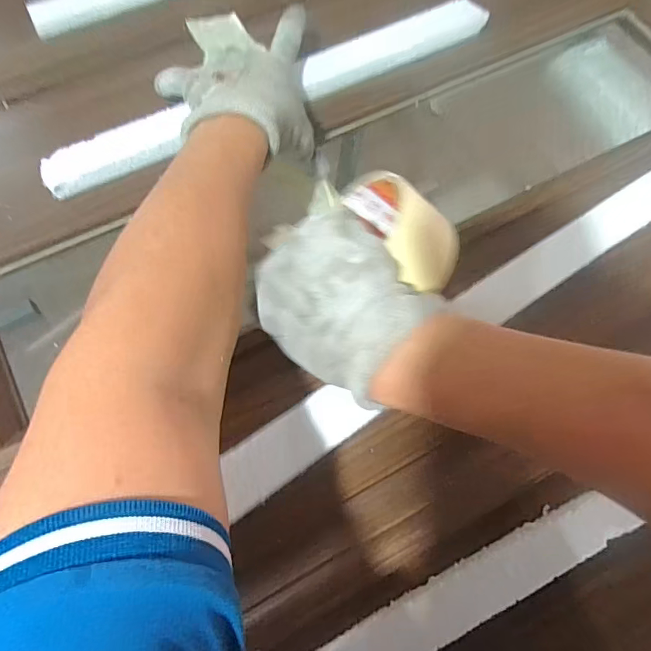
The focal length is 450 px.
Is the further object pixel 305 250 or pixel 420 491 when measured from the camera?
pixel 420 491

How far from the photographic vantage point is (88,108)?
442 mm

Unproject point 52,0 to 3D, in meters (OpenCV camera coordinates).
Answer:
(-0.245, -0.291, 0.409)

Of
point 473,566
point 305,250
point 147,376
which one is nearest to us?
point 147,376

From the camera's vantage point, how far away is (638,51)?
513 mm

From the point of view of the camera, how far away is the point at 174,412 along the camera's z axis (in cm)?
16.7

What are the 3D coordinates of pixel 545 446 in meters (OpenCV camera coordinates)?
(0.092, 0.051, 0.193)

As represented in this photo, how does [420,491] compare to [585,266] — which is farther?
[585,266]

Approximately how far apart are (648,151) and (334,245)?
0.328 m

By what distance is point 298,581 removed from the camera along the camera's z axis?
0.863ft

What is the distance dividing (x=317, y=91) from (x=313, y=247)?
0.240 metres

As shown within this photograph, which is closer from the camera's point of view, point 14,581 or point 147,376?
point 14,581

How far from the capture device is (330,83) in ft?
1.355

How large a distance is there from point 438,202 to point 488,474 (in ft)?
4.238

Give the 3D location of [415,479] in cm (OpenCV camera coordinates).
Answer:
(5.9, 10.1, 29.5)

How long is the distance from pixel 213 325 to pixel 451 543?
0.203 meters

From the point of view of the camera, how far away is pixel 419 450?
0.302 metres

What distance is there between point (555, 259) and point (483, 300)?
64mm

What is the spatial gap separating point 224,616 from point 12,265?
0.339 meters

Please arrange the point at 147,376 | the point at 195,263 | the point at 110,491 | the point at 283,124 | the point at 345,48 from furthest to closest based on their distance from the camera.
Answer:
the point at 345,48, the point at 283,124, the point at 195,263, the point at 147,376, the point at 110,491

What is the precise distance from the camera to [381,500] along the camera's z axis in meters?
0.290

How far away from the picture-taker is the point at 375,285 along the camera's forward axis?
0.229 metres

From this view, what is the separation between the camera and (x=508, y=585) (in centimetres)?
26.1
